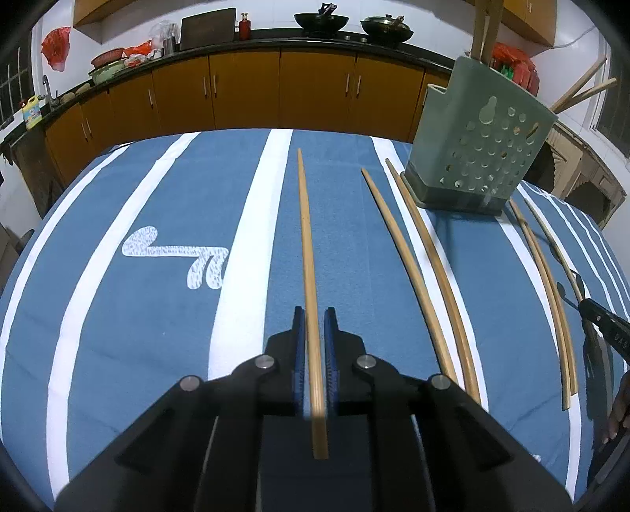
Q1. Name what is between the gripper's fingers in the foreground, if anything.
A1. A wooden chopstick

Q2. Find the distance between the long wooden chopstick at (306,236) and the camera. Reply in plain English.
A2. Somewhere near 17 centimeters.

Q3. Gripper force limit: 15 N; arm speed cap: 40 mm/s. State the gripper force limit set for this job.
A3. 15 N

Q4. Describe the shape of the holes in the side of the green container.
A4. Most of the holes are small and round.

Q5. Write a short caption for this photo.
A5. A robot gripper reaches over wooden chopsticks on a blue and white striped tablecloth in a kitchen.

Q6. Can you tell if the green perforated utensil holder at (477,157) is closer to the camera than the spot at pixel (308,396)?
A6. no

